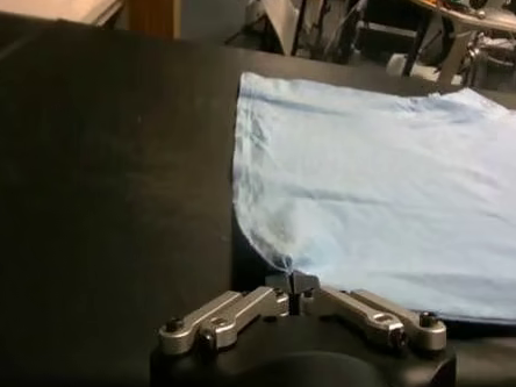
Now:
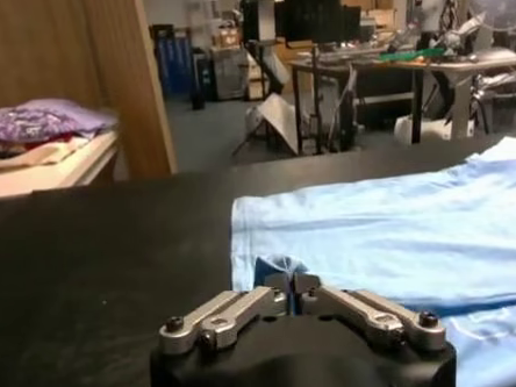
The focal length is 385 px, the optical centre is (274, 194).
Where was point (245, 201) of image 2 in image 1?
[251, 76]
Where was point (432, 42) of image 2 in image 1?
out of view
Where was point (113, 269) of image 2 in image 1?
[142, 98]
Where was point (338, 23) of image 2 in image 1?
out of view
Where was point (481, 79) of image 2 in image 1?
[482, 38]
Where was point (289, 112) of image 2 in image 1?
[292, 15]
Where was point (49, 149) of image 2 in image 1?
out of view
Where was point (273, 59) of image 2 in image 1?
out of view
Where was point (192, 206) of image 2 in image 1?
[204, 70]
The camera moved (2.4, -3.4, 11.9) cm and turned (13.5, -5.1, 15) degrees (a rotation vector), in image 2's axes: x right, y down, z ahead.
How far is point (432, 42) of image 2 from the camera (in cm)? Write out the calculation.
Match in image 1: out of view, so can't triangulate
Depth by eye ≈ 262.9 cm
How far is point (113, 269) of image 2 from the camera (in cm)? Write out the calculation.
Match in image 1: (142, 98)
Lens distortion: small
Corrected for the turn = (142, 98) rotated by (-13.5, 5.1, -15) degrees = (174, 222)
Shift in x = 174 - 113 = 61 px
Pixels from centre = 174 - 274 = -100 px
Depth = (focal length · move right - pixels from centre · move ahead) / shift = (385 · 2.4 - (-100) · 11.9) / 61 = (924 - (-1190)) / 61 = 2114 / 61 = 34.7 cm
